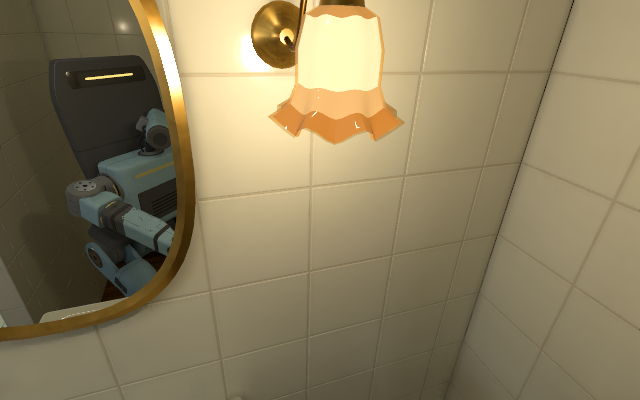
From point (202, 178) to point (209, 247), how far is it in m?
0.135

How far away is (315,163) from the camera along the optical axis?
595 mm

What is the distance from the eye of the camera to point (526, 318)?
80.9 cm

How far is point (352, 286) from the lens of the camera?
768mm

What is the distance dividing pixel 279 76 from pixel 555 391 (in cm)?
90.2

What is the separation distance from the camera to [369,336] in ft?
2.862

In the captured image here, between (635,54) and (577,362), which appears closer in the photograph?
(635,54)

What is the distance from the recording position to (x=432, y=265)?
0.829 m

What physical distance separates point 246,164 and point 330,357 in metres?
0.575

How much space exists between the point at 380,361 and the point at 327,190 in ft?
1.932

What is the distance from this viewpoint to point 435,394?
113.8 centimetres

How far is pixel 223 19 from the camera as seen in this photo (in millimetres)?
452

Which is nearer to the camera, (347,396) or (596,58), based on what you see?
(596,58)

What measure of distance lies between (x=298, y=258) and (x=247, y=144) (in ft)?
0.859

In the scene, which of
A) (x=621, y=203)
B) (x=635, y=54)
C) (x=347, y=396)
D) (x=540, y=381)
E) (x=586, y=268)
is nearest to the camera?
(x=635, y=54)

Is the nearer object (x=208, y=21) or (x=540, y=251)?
(x=208, y=21)

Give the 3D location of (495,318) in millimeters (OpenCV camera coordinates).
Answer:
(476, 321, 902)

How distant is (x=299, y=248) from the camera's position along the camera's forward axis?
0.668 meters

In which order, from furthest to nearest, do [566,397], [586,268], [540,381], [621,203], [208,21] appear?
[540,381] > [566,397] > [586,268] > [621,203] > [208,21]

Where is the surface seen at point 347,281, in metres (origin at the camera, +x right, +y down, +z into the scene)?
(0.062, 0.185, 0.755)

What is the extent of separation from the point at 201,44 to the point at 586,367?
934 millimetres

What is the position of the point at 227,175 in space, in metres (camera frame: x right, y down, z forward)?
(-0.153, -0.041, 0.552)

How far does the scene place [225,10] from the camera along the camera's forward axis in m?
0.449
